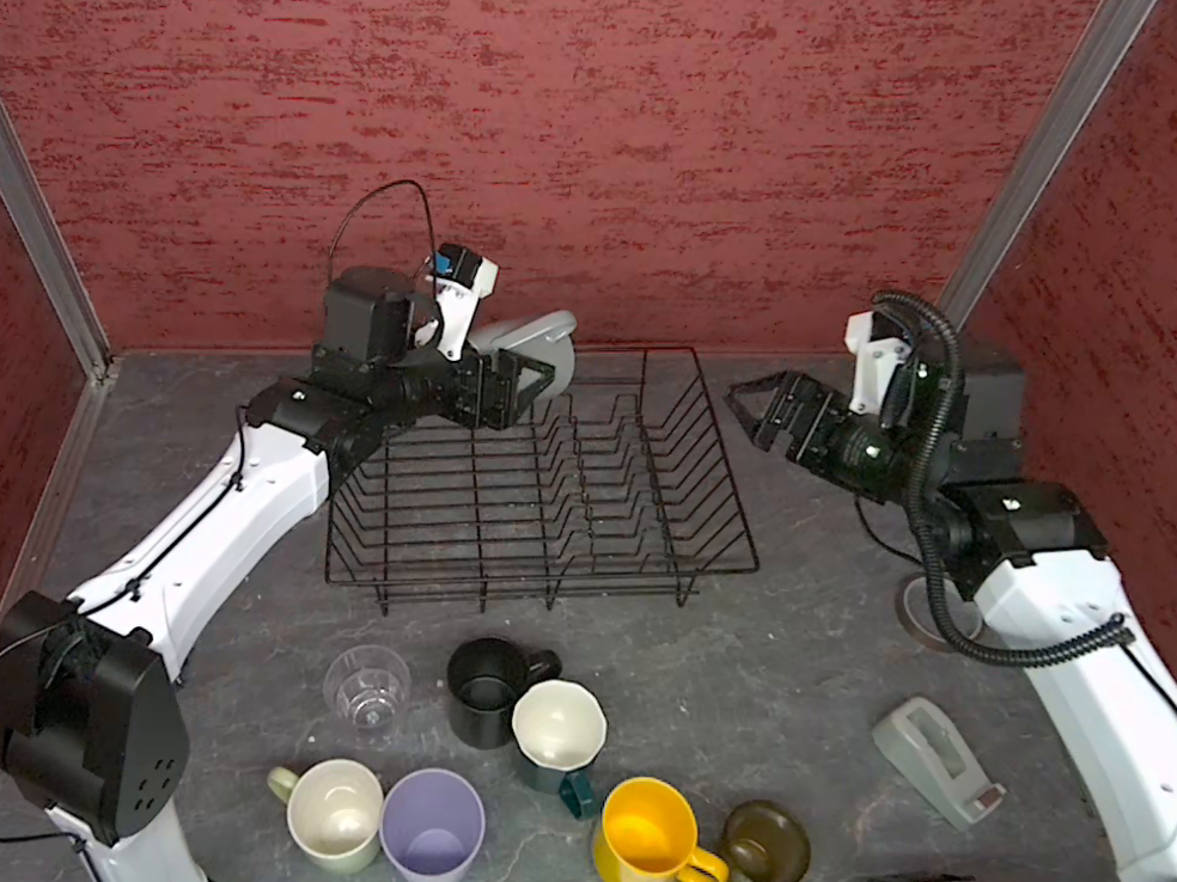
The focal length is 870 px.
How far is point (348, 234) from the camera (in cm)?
111.5
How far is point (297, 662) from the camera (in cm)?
94.5
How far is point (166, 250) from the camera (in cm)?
113.5
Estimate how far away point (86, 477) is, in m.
1.118
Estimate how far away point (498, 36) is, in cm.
90.8
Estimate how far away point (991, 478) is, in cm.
58.1
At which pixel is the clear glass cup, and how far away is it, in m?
(367, 690), 0.915 m
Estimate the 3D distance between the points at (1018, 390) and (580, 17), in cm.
57.6
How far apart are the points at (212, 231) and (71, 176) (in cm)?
17.2
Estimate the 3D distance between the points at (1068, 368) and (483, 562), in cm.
70.6
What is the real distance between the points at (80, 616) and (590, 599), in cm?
63.2
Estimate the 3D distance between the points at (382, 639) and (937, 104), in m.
0.870
